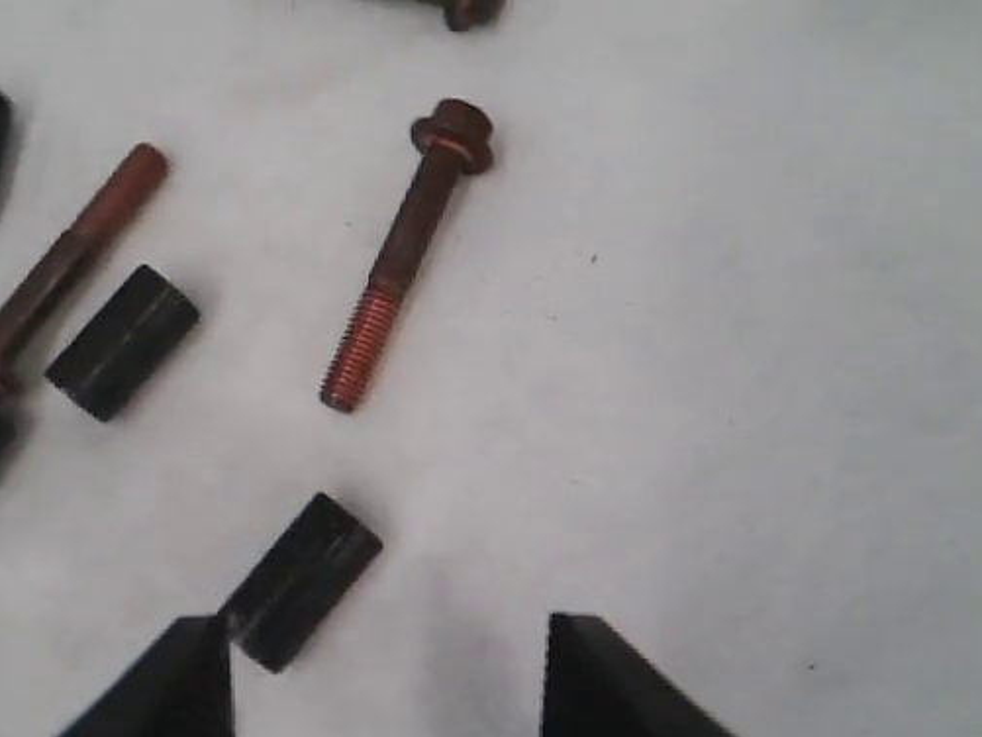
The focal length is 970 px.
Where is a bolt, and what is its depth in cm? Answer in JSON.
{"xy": [449, 138], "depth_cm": 22.1}
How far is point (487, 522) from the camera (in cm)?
20.4
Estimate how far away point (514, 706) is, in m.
0.192
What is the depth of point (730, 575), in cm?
19.3
